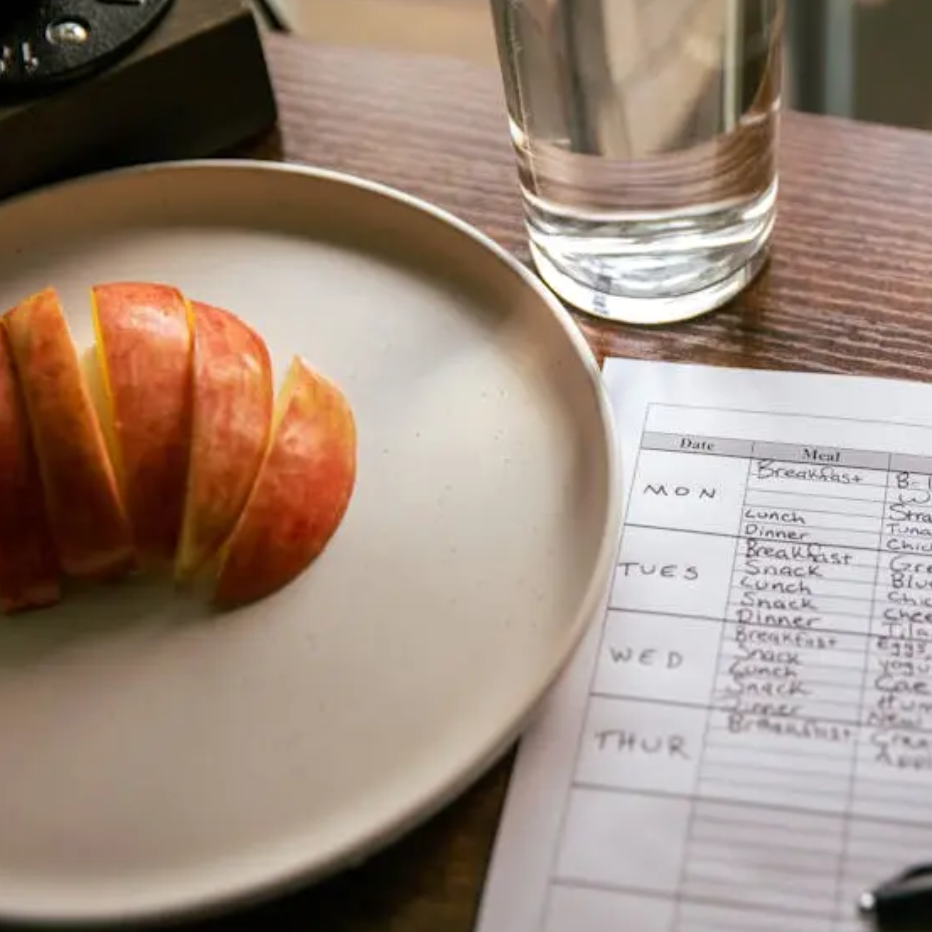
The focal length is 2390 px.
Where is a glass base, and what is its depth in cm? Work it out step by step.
Pixel: (651, 260)
Edges: (536, 267), (767, 253)
Span in the image = √((767 − 536)² + (267 − 253)²) = 231 px
Physical span ≈ 6.2 cm
Distance = focal length × physical span / span in the image = 2390 × 6.2 / 231 = 64.1 cm
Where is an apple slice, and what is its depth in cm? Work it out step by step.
Pixel: (68, 440)
Edges: (31, 299), (105, 575)
Span in the image = √((105 − 31)² + (575 − 299)²) = 286 px
Physical span ≈ 6.6 cm
Distance = focal length × physical span / span in the image = 2390 × 6.6 / 286 = 55.2 cm
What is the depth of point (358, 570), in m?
0.569
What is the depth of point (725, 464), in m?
0.608
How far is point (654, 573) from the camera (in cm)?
58.7
